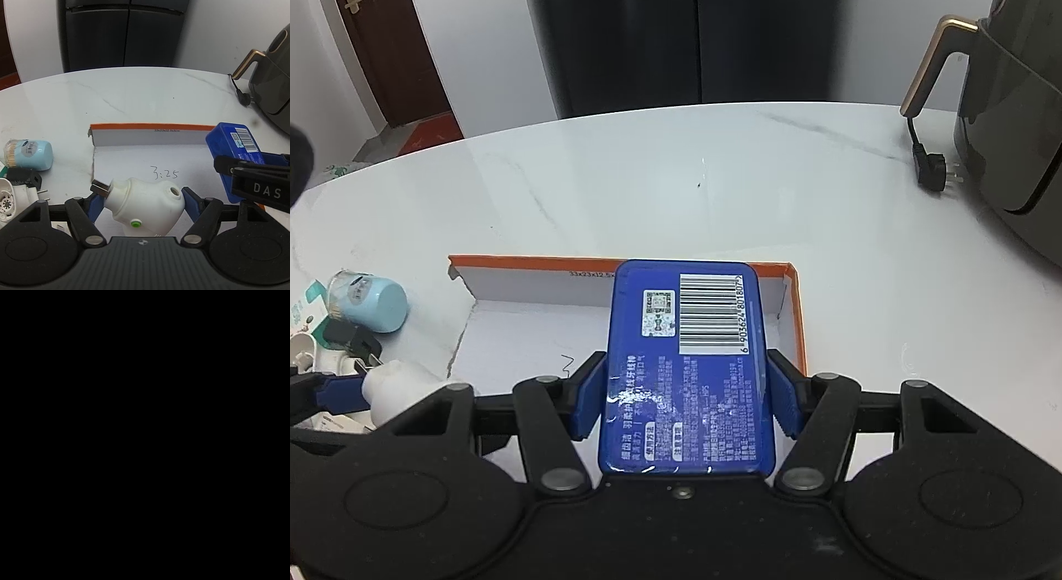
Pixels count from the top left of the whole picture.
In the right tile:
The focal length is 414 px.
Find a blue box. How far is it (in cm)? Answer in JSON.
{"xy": [686, 360], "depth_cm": 12.5}
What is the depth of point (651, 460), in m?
0.104
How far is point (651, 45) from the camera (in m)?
1.075
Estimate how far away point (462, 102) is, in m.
1.103
